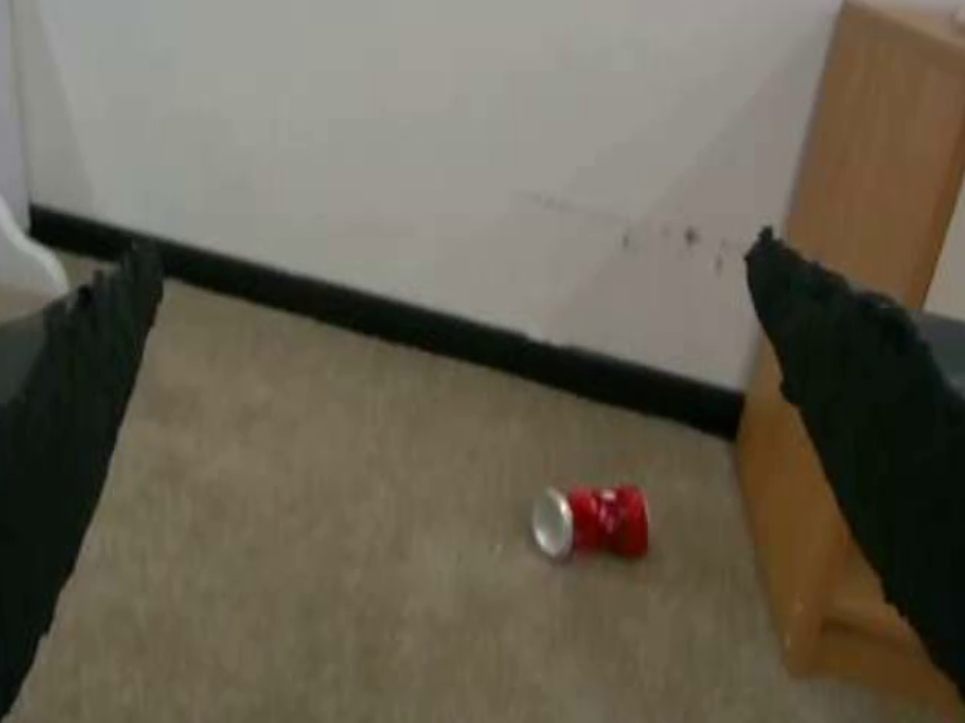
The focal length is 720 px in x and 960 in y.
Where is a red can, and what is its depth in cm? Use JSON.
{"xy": [584, 519], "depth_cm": 75.4}
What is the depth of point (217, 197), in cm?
105.2
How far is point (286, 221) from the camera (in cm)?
103.5
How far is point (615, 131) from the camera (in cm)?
88.6
